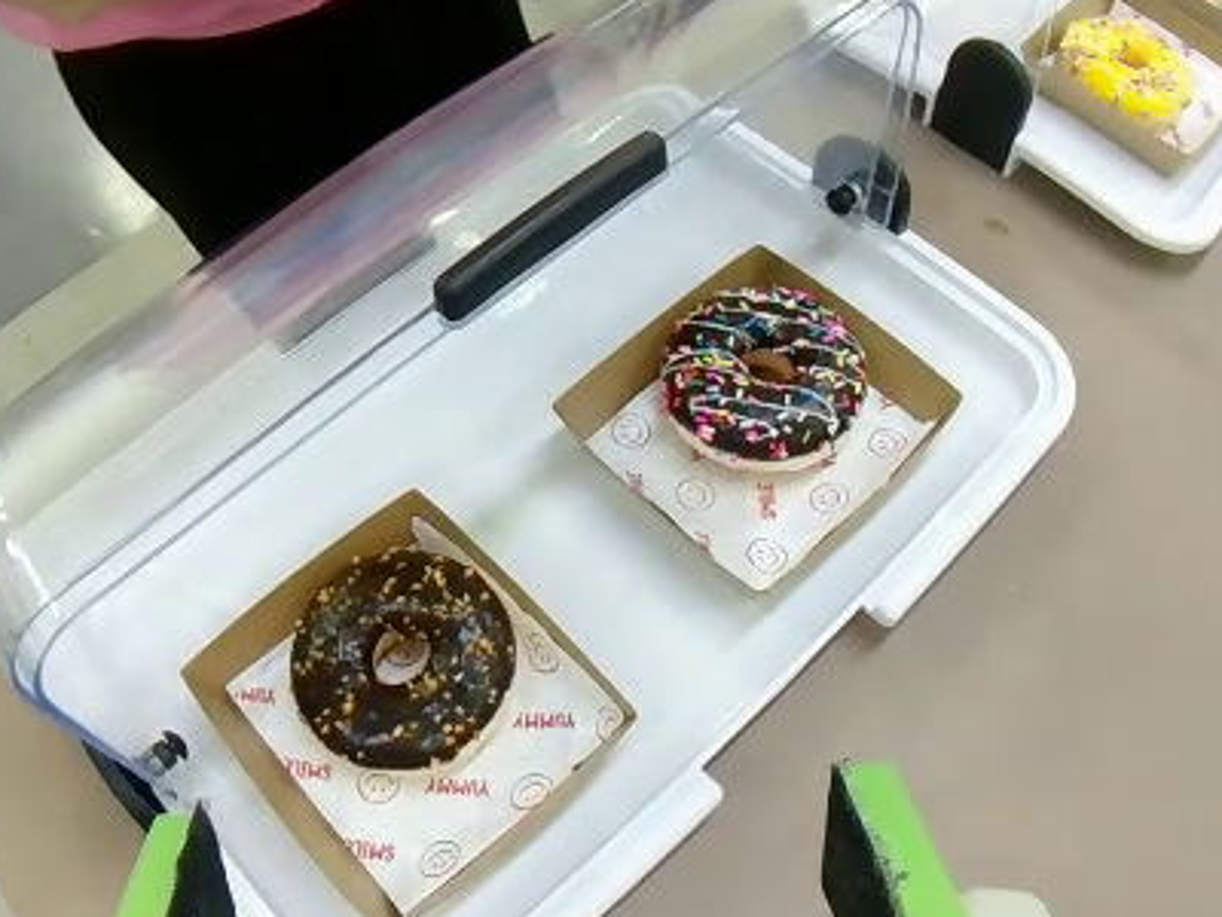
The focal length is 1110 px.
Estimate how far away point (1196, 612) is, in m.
0.447
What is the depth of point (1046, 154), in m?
0.555
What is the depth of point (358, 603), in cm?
44.6
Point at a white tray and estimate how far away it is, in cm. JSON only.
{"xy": [444, 414], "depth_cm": 52.8}
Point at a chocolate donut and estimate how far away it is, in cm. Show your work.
Location: (423, 597)
Edges: (291, 658), (514, 658)
Apparent size = 514 - 291 = 223 px
Actual size ≈ 9.2 cm
Distance = focal length × actual size / apparent size = 1110 × 9.2 / 223 = 45.8 cm
